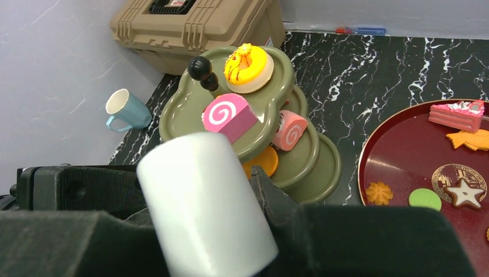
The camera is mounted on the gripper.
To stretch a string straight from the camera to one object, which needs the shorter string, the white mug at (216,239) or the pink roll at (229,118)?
the white mug

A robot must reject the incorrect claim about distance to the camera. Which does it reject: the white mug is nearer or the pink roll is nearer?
the pink roll is nearer

